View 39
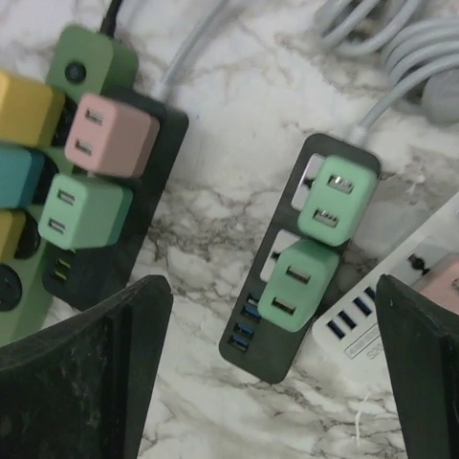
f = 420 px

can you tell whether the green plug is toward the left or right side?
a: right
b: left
a
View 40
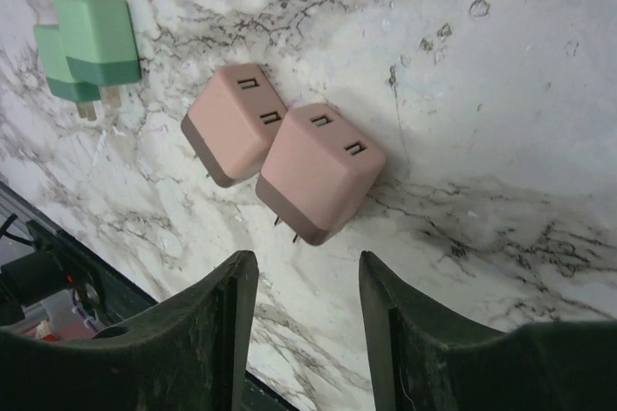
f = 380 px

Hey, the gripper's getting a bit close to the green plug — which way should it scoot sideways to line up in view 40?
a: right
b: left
b
